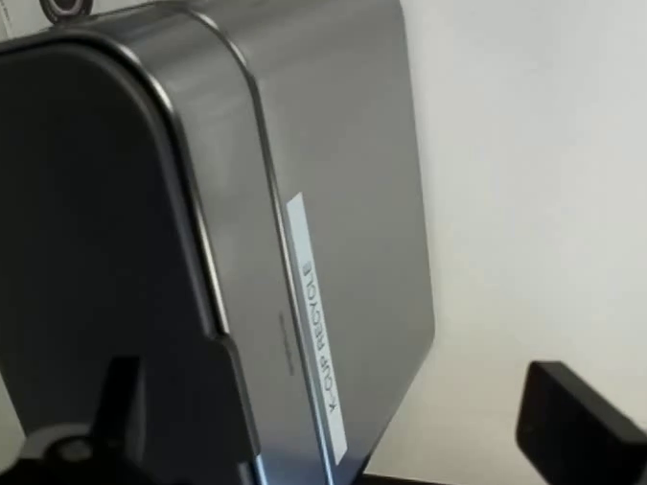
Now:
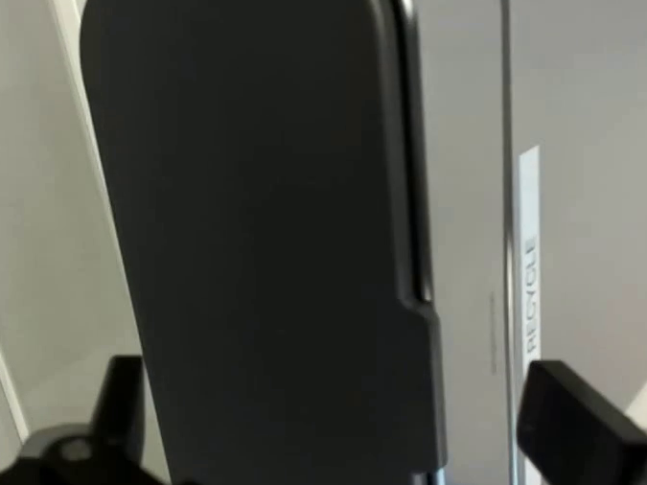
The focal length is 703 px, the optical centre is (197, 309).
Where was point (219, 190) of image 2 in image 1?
[52, 254]
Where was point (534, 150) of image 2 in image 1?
[298, 196]
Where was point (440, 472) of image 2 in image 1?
[257, 457]
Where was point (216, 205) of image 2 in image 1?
[51, 266]
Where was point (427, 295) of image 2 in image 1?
[225, 329]
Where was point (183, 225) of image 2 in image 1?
[25, 282]
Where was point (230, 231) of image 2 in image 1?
[66, 286]
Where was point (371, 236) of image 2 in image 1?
[176, 288]
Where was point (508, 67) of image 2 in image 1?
[268, 139]
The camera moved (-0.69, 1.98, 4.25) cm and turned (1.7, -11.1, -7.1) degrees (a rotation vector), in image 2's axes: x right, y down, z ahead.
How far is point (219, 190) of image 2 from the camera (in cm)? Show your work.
Same point in image 1: (52, 254)
Lens distortion: small
Without the rotation = (52, 254) rotated by (-1.7, 11.1, 7.1) degrees = (196, 267)
Disparity in y = 267 - 190 = 77 px
Pixels from centre = 267 - 309 = -42 px
Depth = (focal length * move down - pixels from centre * move ahead) / disparity = (703 * 1.98 - (-42) * 4.25) / 77 = (1391.94 - (-178.5)) / 77 = 1570.44 / 77 = 20.4 cm
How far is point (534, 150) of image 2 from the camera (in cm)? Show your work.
Same point in image 1: (298, 196)
Lens distortion: small
Without the rotation = (298, 196) rotated by (-1.7, 11.1, 7.1) degrees = (455, 235)
Disparity in y = 235 - 150 = 85 px
Pixels from centre = 235 - 309 = -74 px
Depth = (focal length * move down - pixels from centre * move ahead) / disparity = (703 * 1.98 - (-74) * 4.25) / 85 = (1391.94 - (-314.5)) / 85 = 1706.44 / 85 = 20.1 cm
